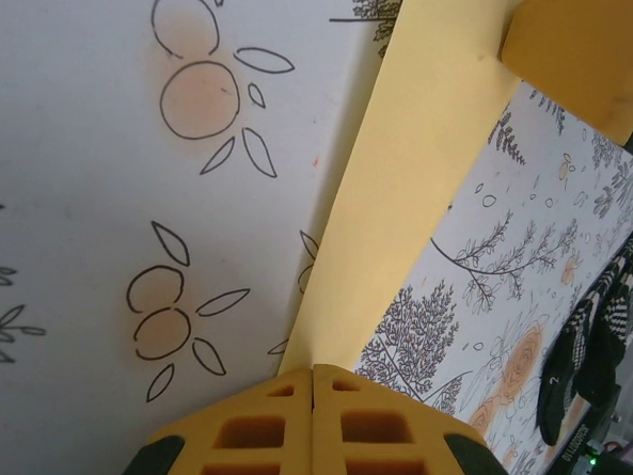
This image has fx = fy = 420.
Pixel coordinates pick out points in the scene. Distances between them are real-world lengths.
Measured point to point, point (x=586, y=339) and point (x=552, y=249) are 0.100 m apart.
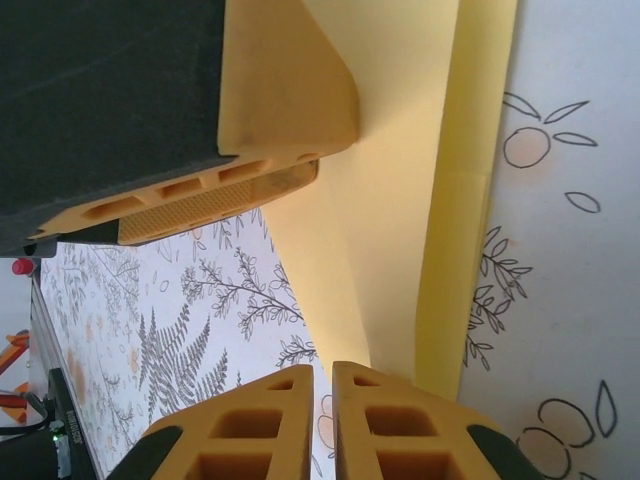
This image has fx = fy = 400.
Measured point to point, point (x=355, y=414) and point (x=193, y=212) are 0.073 m apart.
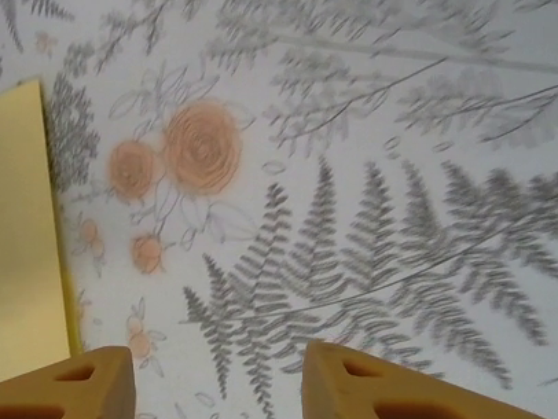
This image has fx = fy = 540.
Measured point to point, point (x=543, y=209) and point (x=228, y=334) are 0.127 m apart.
